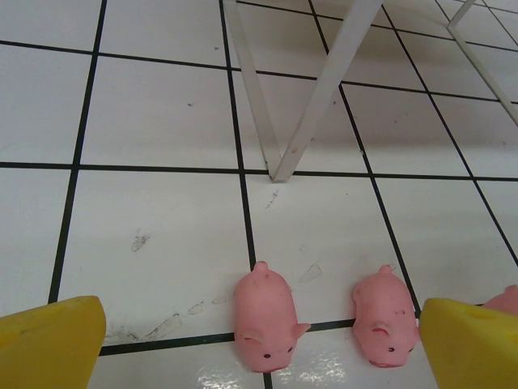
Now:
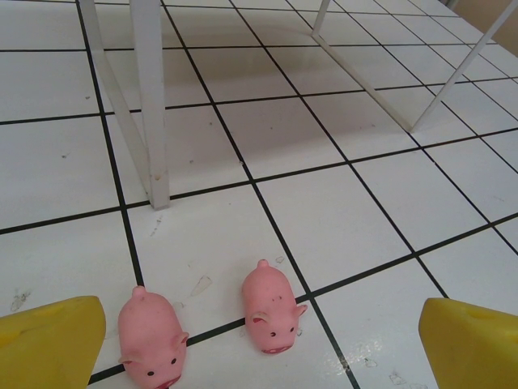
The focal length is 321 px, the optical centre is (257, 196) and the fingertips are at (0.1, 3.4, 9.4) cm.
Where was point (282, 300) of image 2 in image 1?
[405, 315]
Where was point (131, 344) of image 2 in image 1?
[253, 321]
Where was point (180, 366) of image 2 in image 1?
[290, 355]
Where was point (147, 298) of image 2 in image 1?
[271, 277]
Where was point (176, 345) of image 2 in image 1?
[298, 335]
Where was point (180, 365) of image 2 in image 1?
[291, 354]
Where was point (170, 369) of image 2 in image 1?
[285, 357]
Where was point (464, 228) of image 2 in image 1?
out of view
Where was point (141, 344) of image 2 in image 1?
[263, 324]
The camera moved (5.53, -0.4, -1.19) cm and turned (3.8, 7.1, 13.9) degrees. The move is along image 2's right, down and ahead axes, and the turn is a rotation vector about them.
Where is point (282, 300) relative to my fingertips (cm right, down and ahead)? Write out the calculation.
Match in image 1: (405, 315)
Lens distortion: small
Without the rotation = (405, 315) rotated by (-3.8, -7.1, -13.9) degrees = (388, 299)
Disparity in x = 388 - 282 = 106 px
Pixels from centre = 388 - 257 = 131 px
Depth = (focal length × move right - pixels from centre × move ahead) / disparity = (321 × 5.53 - 131 × (-1.19)) / 106 = (1775.13 - (-155.89)) / 106 = 1931.02 / 106 = 18.2 cm
Right of the camera = (x - centre x) × depth / focal length = (282 - 257) × 18.2 / 321 = 1.4 cm
Down from the camera = (y - centre y) × depth / focal length = (300 - 196) × 18.2 / 321 = 5.9 cm
Offset = (right, down, depth) - fingertips = (1.4, 5.9, 18.2) - (0.1, 3.4, 9.4) = (1.3, 2.5, 8.8) cm
Would the fingertips close on that exact spot? no
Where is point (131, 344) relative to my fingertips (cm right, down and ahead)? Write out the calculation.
Match in image 1: (253, 321)
Lens distortion: small
Without the rotation = (253, 321) rotated by (-3.8, -7.1, -13.9) degrees = (247, 349)
Disparity in x = 247 - 131 = 116 px
Pixels from centre = 247 - 257 = -10 px
Depth = (focal length × move right - pixels from centre × move ahead) / disparity = (321 × 5.53 - (-10) × (-1.19)) / 116 = (1775.13 - 11.9) / 116 = 1763.23 / 116 = 15.2 cm
Right of the camera = (x - centre x) × depth / focal length = (131 - 257) × 15.2 / 321 = -6.0 cm
Down from the camera = (y - centre y) × depth / focal length = (344 - 196) × 15.2 / 321 = 7.0 cm
Offset = (right, down, depth) - fingertips = (-6.0, 7.0, 15.2) - (0.1, 3.4, 9.4) = (-6.1, 3.6, 5.8) cm
Would the fingertips close on that exact spot? no
